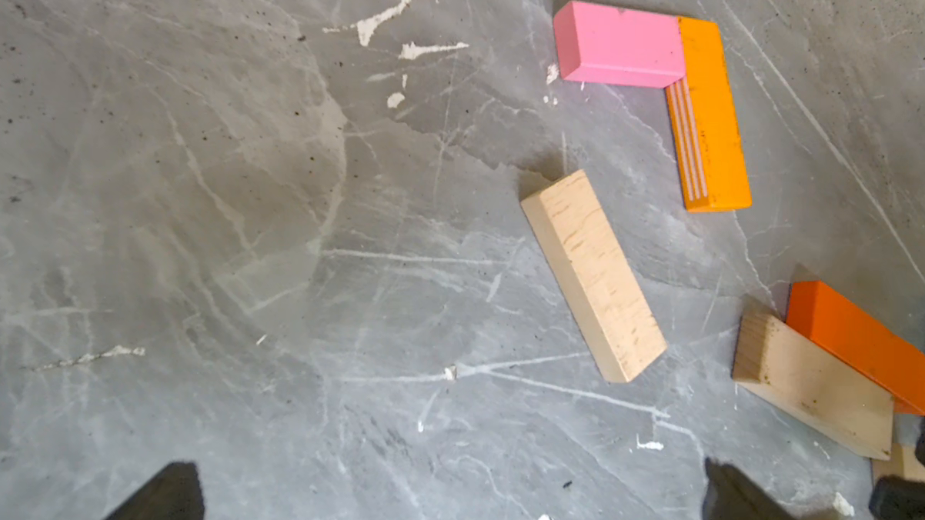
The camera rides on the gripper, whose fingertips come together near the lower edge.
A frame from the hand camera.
In gripper coordinates, how is the pink block located at 615,47 offset from the fingertips?
[A] left by 0.074 meters, down by 0.043 meters, forward by 0.164 meters [B] left by 0.074 meters, up by 0.043 meters, forward by 0.164 meters [C] right by 0.074 meters, down by 0.043 meters, forward by 0.164 meters [D] right by 0.074 meters, up by 0.043 meters, forward by 0.164 meters
D
Along the viewing direction, how far away is the orange block located at 825,316?
[A] 0.124 meters [B] 0.240 meters
B
